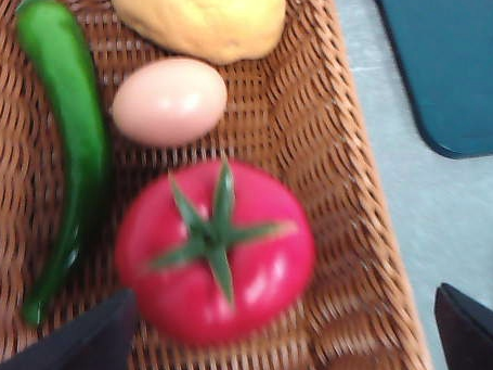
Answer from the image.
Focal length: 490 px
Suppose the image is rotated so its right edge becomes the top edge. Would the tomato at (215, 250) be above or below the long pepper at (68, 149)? above
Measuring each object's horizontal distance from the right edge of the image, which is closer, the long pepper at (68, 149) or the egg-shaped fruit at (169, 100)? the egg-shaped fruit
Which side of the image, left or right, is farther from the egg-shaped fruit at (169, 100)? right
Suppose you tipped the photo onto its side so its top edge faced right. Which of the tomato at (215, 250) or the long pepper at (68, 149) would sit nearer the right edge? the long pepper
